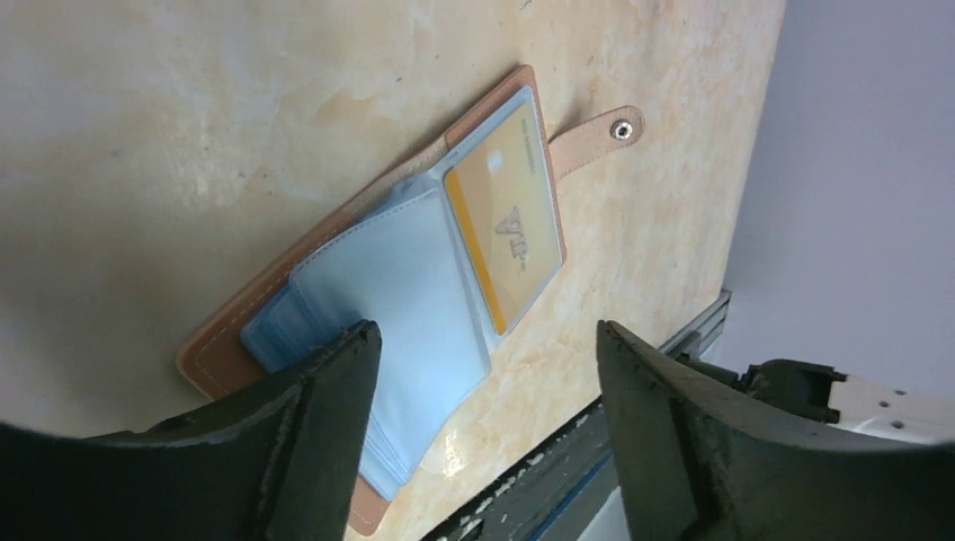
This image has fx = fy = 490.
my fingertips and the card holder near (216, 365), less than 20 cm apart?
Yep.
